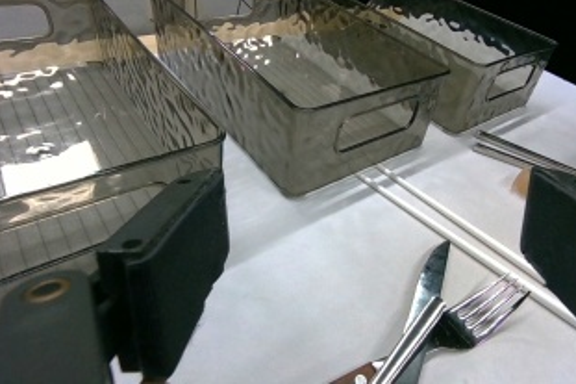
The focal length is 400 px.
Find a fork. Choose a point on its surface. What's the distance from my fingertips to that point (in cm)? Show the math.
Where the fingertips would meet: pixel (378, 188), depth ≈ 11.4 cm
Fork: pixel (454, 329), depth ≈ 22.8 cm
Ahead = object depth - fingertip depth = 22.8 - 11.4 = 11.4 cm
Right of the fingertips ≈ 5.3 cm
Down from the fingertips ≈ 8.8 cm
Total distance = √(ahead² + right² + down²) = √(11.4² + 5.3² + 8.8²) = 15.3 cm
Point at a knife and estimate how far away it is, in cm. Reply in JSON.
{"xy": [432, 273], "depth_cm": 25.0}
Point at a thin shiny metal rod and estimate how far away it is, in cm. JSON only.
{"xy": [493, 147], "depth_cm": 39.1}
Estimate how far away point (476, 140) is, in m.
0.397
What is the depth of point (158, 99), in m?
0.284
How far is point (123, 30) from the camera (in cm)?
30.0
